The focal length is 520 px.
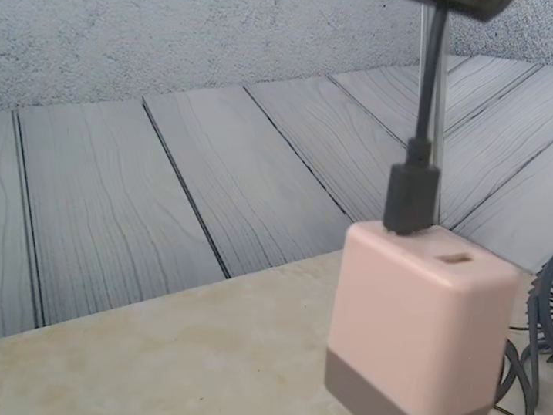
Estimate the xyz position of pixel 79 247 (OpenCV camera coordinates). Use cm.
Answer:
(-22.5, 4.9, 66.9)

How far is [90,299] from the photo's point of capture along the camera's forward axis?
66.3 centimetres

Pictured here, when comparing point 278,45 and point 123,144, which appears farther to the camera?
point 278,45

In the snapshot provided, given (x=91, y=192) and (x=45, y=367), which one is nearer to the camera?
(x=45, y=367)

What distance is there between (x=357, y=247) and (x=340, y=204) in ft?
2.105

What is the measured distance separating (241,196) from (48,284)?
0.808 ft

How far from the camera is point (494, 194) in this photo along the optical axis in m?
0.684

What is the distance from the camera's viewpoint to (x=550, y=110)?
1.962 feet

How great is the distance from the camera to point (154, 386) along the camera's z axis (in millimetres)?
484

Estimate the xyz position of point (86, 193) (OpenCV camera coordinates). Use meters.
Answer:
(-0.220, -0.012, 0.680)

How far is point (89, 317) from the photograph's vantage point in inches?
23.40

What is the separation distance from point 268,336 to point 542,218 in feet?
1.214

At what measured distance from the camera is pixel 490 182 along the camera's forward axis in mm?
690

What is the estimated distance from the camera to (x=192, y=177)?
71.5 cm

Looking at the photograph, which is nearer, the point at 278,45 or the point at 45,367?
the point at 45,367

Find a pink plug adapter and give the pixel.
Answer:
(415,327)

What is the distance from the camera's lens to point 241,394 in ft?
1.518

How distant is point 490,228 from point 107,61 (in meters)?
0.564
